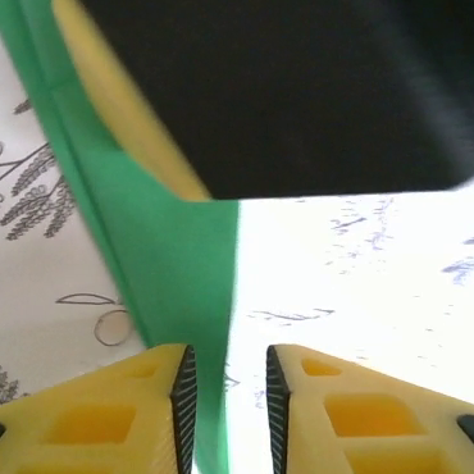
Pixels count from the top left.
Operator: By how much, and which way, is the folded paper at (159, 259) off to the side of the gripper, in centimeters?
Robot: 1.6 centimeters left
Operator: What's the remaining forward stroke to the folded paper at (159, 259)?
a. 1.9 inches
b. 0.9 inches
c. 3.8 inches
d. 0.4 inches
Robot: b
